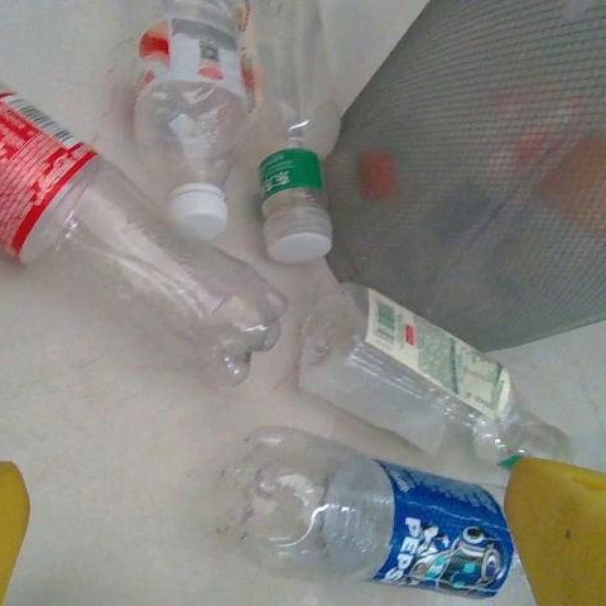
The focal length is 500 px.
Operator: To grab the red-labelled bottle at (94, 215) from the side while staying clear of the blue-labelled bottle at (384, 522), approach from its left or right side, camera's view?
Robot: Left
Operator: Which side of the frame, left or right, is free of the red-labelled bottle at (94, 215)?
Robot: Right
